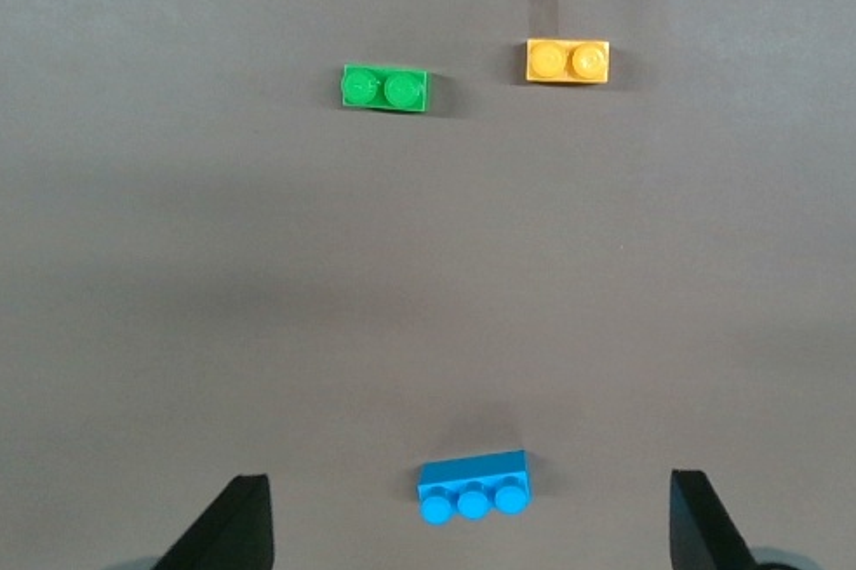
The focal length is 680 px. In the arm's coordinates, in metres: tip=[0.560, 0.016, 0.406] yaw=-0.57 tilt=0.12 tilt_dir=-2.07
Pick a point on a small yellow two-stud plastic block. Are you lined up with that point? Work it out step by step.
Small yellow two-stud plastic block: pixel (555, 61)
Where the gripper would land: (500, 205)
Error right in the image ≈ 0.045 m
Error up in the image ≈ 0.115 m
Image right, in the arm's axes = (cos(yaw), sin(yaw)) = (cos(-0.57), sin(-0.57)) = (0.842, -0.540)
Image up, in the arm's axes = (-sin(yaw), cos(yaw)) = (0.540, 0.842)
Move = error right · image right + error up · image up = 0.045 · (0.842, -0.540) + 0.115 · (0.540, 0.842) = (0.100, 0.073) m
New position = tip + move = (0.560, 0.016) + (0.100, 0.073) = (0.660, 0.089) m
Length of the move = √(0.100² + 0.073²) = 0.124 m
Lined up (within 0.02 m)? 0.124 ≥ 0.02, so no
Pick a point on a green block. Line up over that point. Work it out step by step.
Green block: pixel (369, 87)
Where the gripper would land: (500, 205)
Error right in the image ≈ -0.093 m
Error up in the image ≈ 0.098 m
Image right, in the arm's axes = (cos(yaw), sin(yaw)) = (cos(-0.57), sin(-0.57)) = (0.842, -0.540)
Image up, in the arm's axes = (-sin(yaw), cos(yaw)) = (0.540, 0.842)
Move = error right · image right + error up · image up = -0.093 · (0.842, -0.540) + 0.098 · (0.540, 0.842) = (-0.025, 0.133) m
New position = tip + move = (0.560, 0.016) + (-0.025, 0.133) = (0.535, 0.149) m
Length of the move = √((-0.025)² + 0.133²) = 0.135 m
Lined up to begin with (within 0.02 m)? 0.135 ≥ 0.02, so no
